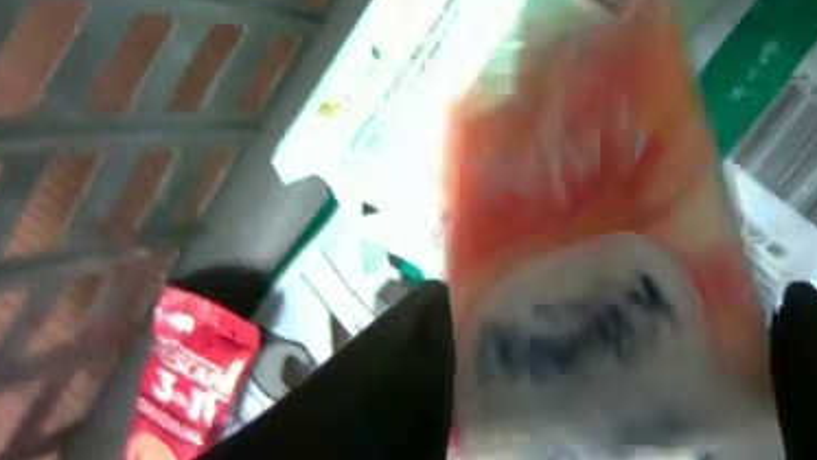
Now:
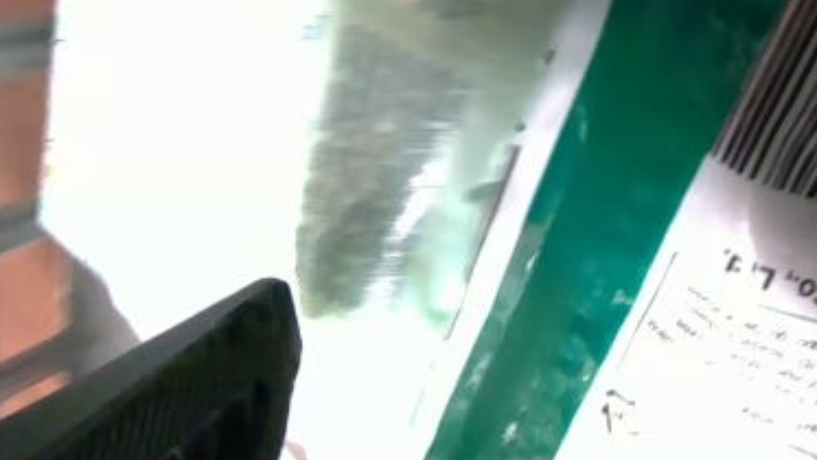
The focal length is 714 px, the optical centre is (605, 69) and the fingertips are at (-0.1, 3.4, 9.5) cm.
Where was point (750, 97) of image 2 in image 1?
[755, 132]
